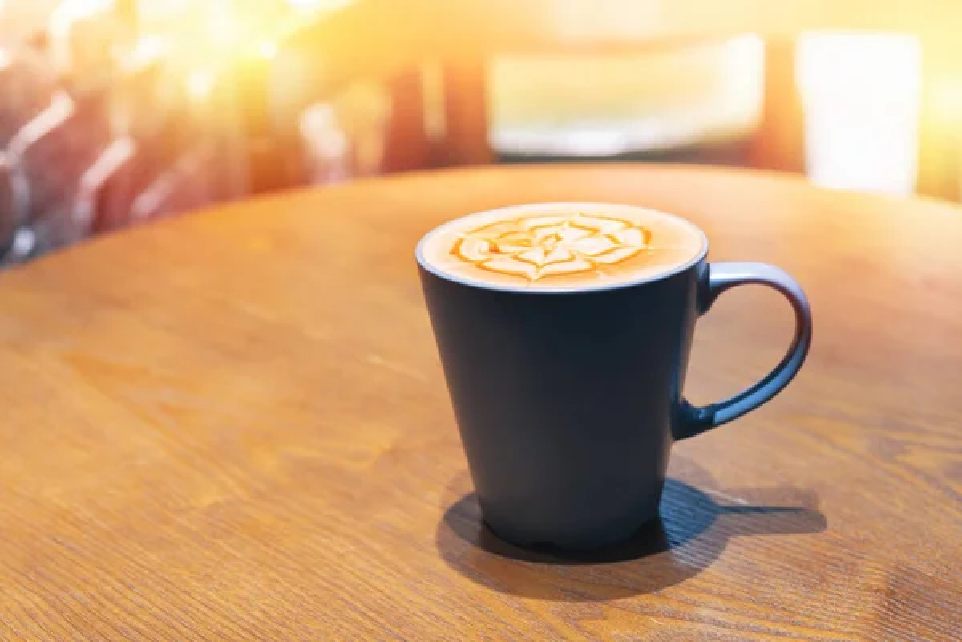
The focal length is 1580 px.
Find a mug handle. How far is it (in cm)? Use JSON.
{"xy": [780, 371], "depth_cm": 52.5}
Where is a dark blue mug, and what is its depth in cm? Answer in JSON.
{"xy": [584, 390], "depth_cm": 48.6}
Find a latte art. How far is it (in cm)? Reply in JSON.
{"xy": [560, 244], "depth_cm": 51.0}
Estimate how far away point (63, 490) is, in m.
0.573
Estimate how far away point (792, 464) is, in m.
0.568
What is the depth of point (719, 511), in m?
0.538
